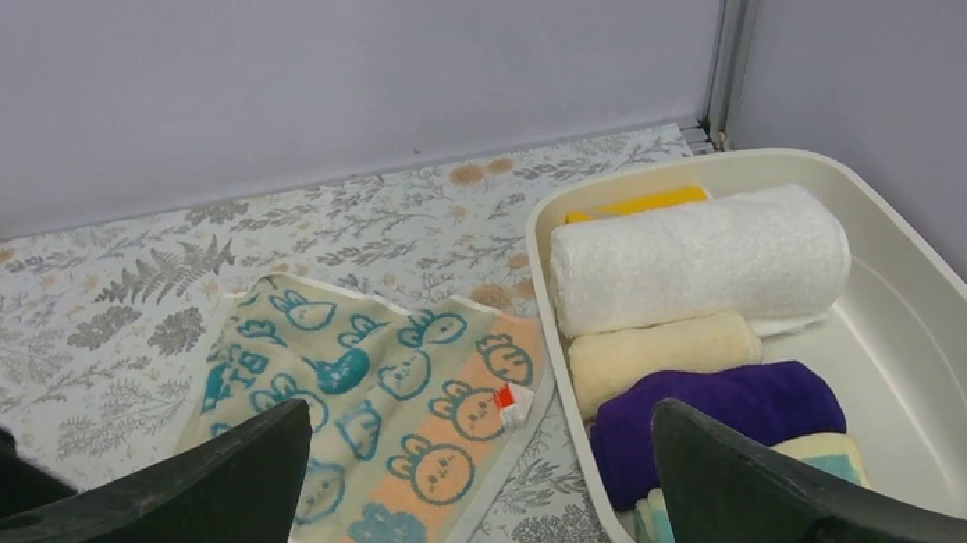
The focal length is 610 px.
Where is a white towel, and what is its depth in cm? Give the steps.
Position in the image: (745, 252)
Edges: (558, 299), (848, 247)
Size in pixels = sqrt((848 - 558)**2 + (299 - 247)**2) = 295 px
Actual size ~ 21.1 cm
Distance = focal length * actual size / size in pixels = 610 * 21.1 / 295 = 43.6 cm
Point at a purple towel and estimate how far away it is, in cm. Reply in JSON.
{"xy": [774, 401], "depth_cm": 37.8}
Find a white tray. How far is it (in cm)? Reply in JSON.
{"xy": [955, 405], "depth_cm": 40.0}
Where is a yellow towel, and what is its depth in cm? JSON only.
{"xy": [708, 343], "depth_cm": 42.4}
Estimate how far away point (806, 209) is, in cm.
44.1
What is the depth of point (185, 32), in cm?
60.3
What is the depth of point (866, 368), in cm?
45.3
